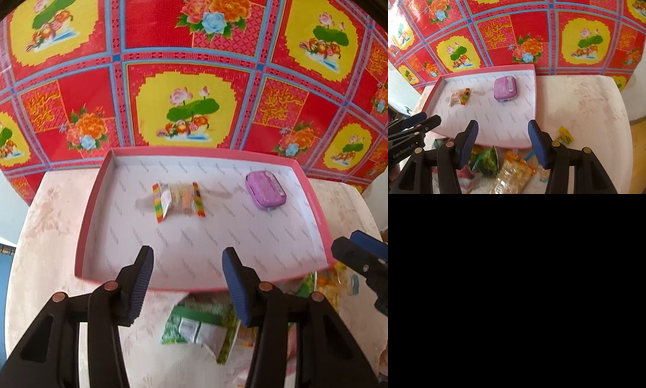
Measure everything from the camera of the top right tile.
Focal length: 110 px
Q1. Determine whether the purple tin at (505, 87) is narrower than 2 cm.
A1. no

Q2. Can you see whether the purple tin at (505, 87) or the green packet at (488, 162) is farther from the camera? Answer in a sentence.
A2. The purple tin, it's more distant.

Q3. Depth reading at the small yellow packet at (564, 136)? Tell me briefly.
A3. Roughly 14.5 cm.

